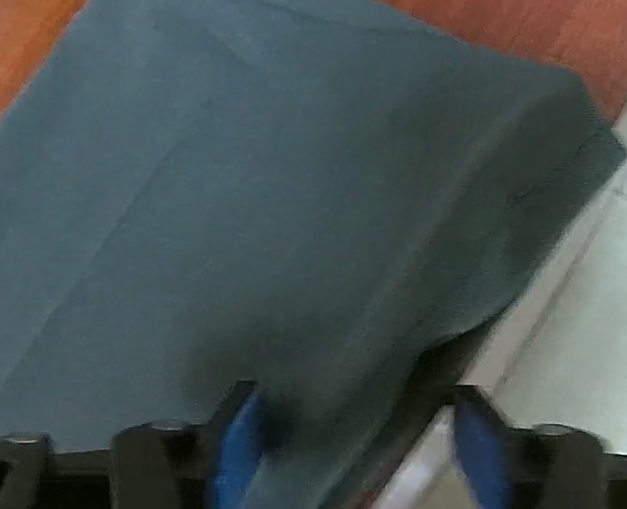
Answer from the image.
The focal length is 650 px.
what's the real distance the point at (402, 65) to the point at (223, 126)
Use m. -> 0.069 meters.
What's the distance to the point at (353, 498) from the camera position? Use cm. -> 16.3 centimeters.
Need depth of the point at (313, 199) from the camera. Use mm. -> 211 millimeters.
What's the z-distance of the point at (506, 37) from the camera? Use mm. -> 216 millimeters.
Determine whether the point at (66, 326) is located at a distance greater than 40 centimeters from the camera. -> No.
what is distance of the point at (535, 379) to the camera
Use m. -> 1.019 meters.
